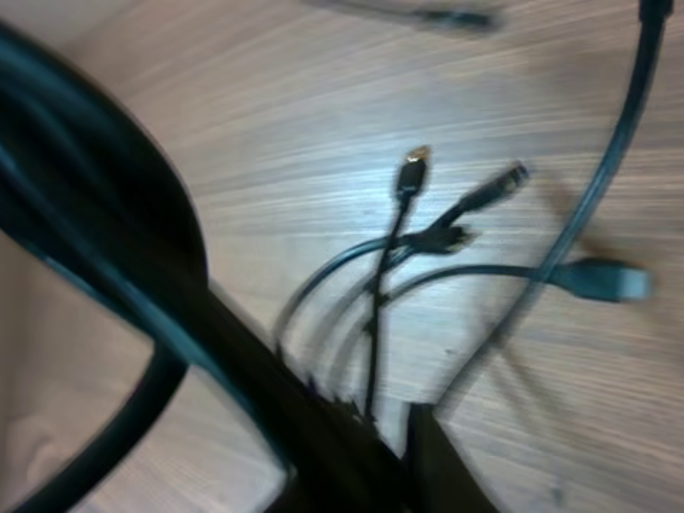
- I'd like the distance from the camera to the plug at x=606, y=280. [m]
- 0.229 m
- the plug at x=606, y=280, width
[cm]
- 2.1 cm
